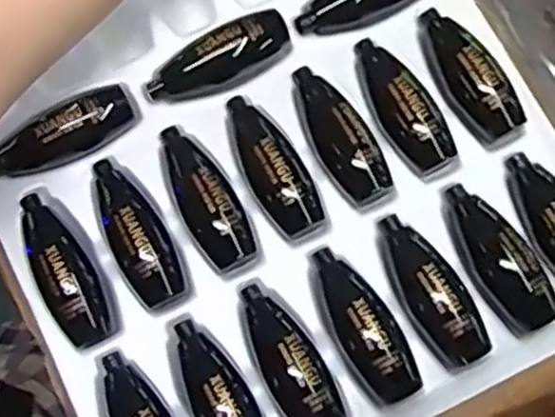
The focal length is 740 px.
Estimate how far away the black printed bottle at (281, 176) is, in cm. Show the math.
Opposite edges: (231, 98), (309, 232)
Real span ≈ 10.0 cm
Span in pixels = √((309 - 231)² + (232 - 98)²) = 155 px
Distance = focal length × real span / span in pixels = 740 × 10.0 / 155 = 47.7 cm
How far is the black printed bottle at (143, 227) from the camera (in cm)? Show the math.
Opposite edges: (99, 160), (169, 302)
Real span ≈ 10.0 cm
Span in pixels = √((169 - 99)² + (302 - 160)²) = 158 px
Distance = focal length × real span / span in pixels = 740 × 10.0 / 158 = 46.8 cm
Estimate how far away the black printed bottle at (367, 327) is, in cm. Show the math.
Opposite edges: (322, 248), (401, 400)
Real span ≈ 10.5 cm
Span in pixels = √((401 - 322)² + (400 - 248)²) = 171 px
Distance = focal length × real span / span in pixels = 740 × 10.5 / 171 = 45.4 cm
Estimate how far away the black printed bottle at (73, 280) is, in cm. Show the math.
Opposite edges: (25, 196), (98, 342)
Real span ≈ 10.3 cm
Span in pixels = √((98 - 25)² + (342 - 196)²) = 163 px
Distance = focal length × real span / span in pixels = 740 × 10.3 / 163 = 46.8 cm
